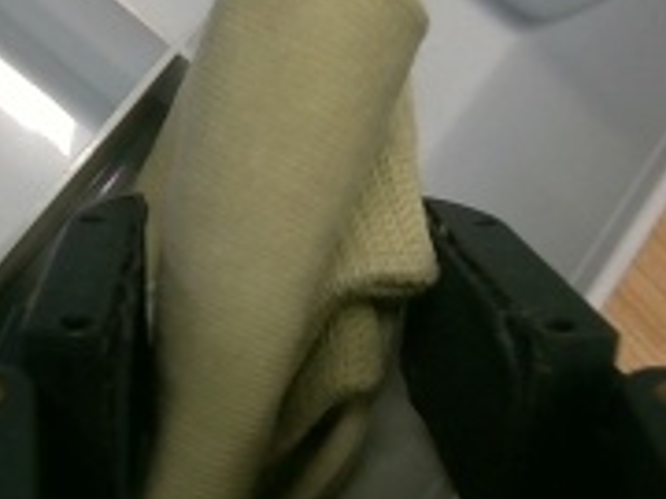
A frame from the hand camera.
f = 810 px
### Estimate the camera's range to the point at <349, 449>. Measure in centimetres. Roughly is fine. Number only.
9

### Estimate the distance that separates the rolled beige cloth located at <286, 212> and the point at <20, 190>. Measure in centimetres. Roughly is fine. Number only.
10

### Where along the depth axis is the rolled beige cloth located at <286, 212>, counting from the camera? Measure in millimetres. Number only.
74

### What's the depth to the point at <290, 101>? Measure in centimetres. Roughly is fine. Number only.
7

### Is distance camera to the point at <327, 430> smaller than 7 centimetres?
No.

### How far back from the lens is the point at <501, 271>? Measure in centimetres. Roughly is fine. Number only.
8

